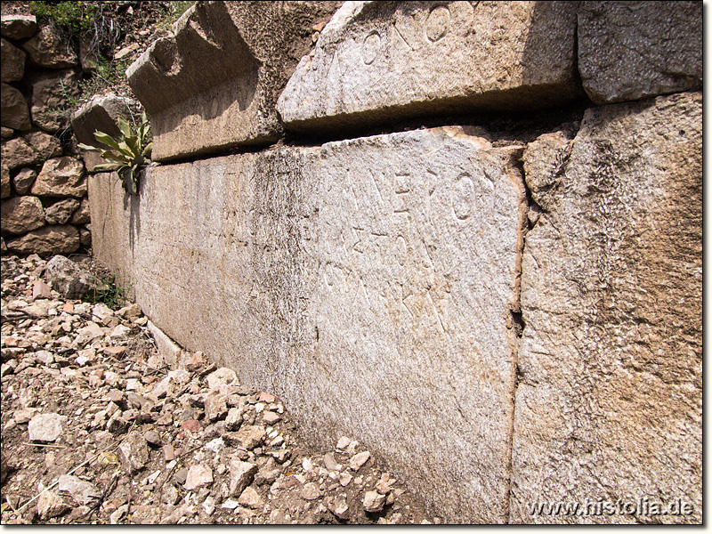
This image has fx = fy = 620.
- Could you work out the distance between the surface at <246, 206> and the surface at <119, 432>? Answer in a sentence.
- I'd say 0.99 m.
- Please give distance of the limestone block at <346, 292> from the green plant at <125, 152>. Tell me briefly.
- Best guess: 2.14 m.
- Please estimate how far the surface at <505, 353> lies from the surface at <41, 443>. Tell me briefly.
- Approximately 1.86 m.
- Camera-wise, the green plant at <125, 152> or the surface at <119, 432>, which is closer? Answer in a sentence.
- That would be the surface at <119, 432>.
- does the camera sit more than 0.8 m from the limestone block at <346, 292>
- yes
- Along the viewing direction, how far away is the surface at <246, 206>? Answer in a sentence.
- I'd say 2.30 m.
